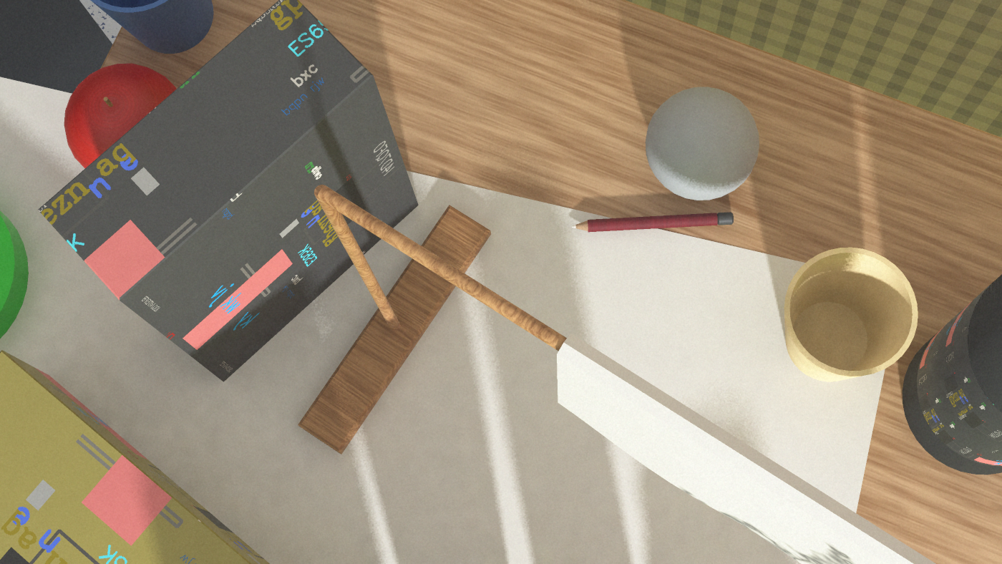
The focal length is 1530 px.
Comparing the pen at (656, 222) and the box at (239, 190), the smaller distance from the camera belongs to the box.
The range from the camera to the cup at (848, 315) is 904 millimetres.
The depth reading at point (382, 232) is 639 millimetres.
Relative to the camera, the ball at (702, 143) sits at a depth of 870 millimetres.
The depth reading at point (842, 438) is 891 millimetres.
